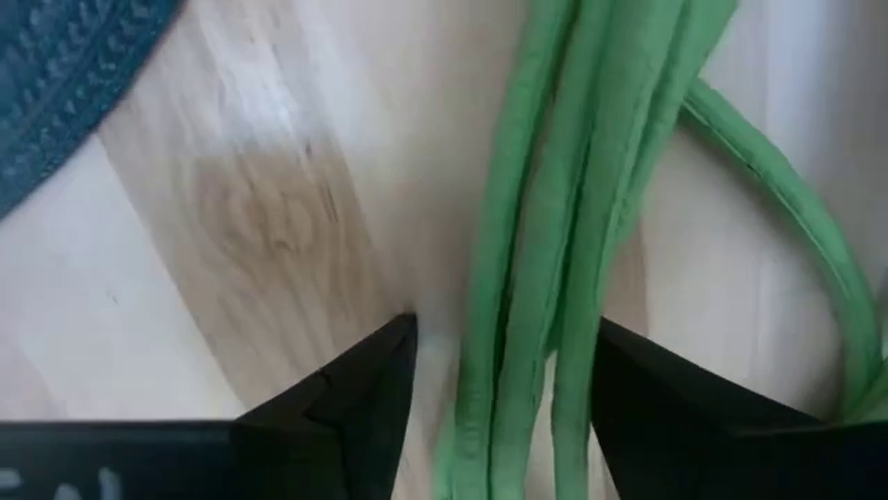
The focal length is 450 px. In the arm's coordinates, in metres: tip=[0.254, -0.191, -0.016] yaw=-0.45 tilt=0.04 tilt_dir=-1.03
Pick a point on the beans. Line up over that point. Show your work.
Beans: at (557, 250)
Where the gripper would land: (489, 332)
Gap right in the image ~ 0.010 m
Gap up in the image ~ 0.027 m
Image right, in the arm's axes = (cos(yaw), sin(yaw)) = (cos(-0.45), sin(-0.45)) = (0.900, -0.435)
Image up, in the arm's axes = (-sin(yaw), cos(yaw)) = (0.435, 0.900)
Move = gap right * image right + gap up * image up = 0.010 * (0.900, -0.435) + 0.027 * (0.435, 0.900) = (0.021, 0.020) m
Target = tip + move = (0.254, -0.191) + (0.021, 0.020) = (0.275, -0.171) m
Length of the move = sqrt(0.021**2 + 0.020**2) = 0.029 m
Lined up already (within 0.02 m)? 0.029 >= 0.02, so no
